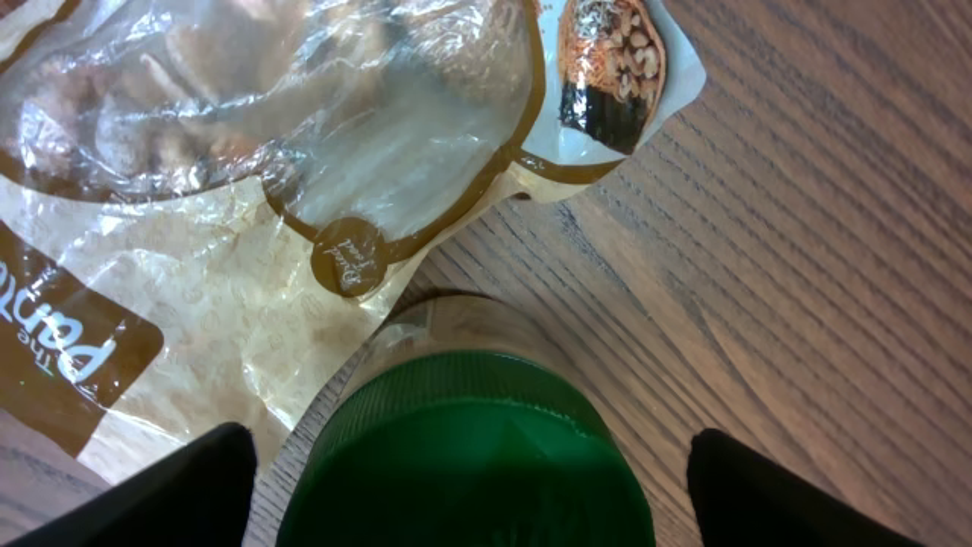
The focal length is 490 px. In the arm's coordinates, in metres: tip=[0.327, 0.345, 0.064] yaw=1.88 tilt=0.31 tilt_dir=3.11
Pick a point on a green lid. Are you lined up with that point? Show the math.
Green lid: at (467, 458)
Spot straight below the gripper: (480, 452)
Gap right in the image ~ -0.004 m
Gap up in the image ~ 0.008 m
Image right, in the arm's axes = (cos(yaw), sin(yaw)) = (cos(1.88), sin(1.88)) = (-0.304, 0.953)
Image up, in the arm's axes = (-sin(yaw), cos(yaw)) = (-0.953, -0.304)
Move = gap right * image right + gap up * image up = -0.004 * (-0.304, 0.953) + 0.008 * (-0.953, -0.304) = (-0.006, -0.006) m
Target = tip + move = (0.327, 0.345) + (-0.006, -0.006) = (0.321, 0.339) m
Distance to move = sqrt((-0.006)**2 + (-0.006)**2) = 0.008 m
Lined up (within 0.02 m)? 0.008 < 0.02, so yes
